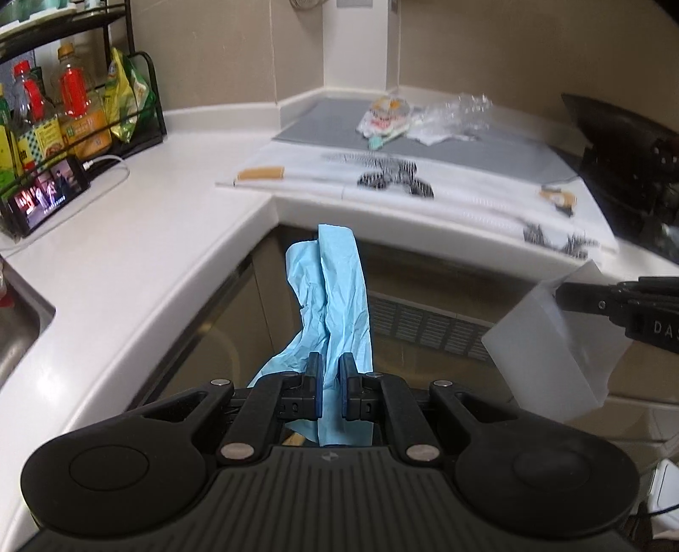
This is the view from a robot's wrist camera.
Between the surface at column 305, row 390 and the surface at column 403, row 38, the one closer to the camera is the surface at column 305, row 390.
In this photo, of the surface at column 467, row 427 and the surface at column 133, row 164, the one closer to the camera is the surface at column 467, row 427.
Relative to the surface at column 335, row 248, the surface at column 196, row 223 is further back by 112mm.
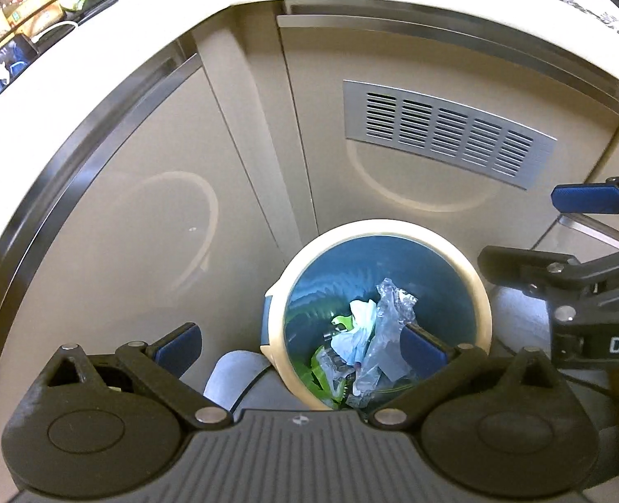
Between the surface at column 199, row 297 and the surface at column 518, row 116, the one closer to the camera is the surface at column 518, row 116.
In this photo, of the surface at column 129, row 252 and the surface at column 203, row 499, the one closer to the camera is the surface at column 203, row 499.
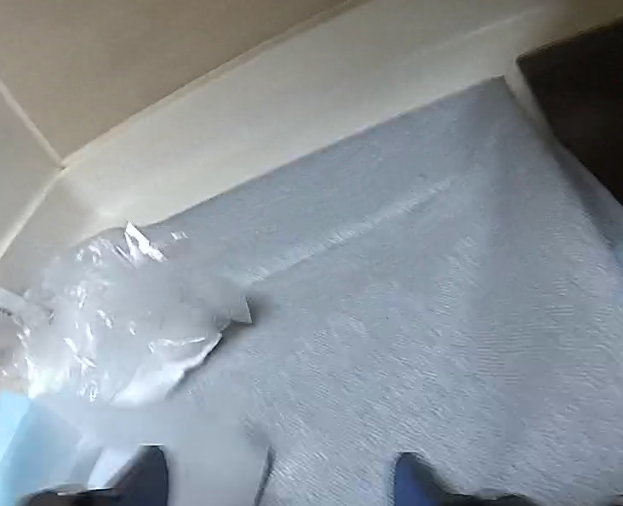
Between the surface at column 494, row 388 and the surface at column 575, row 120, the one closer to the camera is the surface at column 494, row 388.
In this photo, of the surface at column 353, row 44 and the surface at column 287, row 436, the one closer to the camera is the surface at column 287, row 436.
